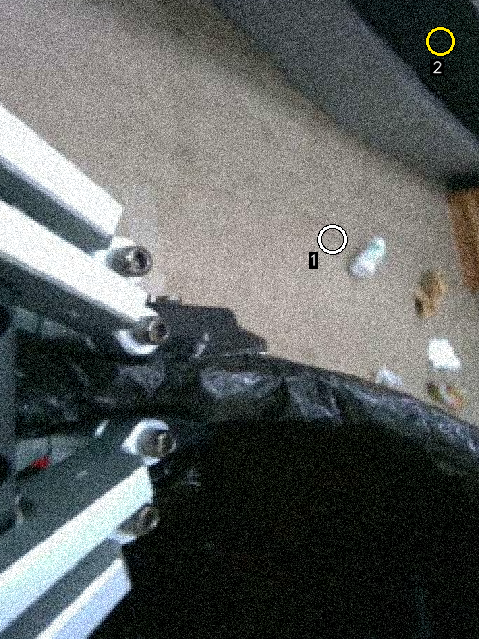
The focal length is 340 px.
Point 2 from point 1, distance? 44.8 centimetres
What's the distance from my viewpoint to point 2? Close to 72.5 centimetres.
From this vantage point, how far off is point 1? Maybe 85.5 centimetres.
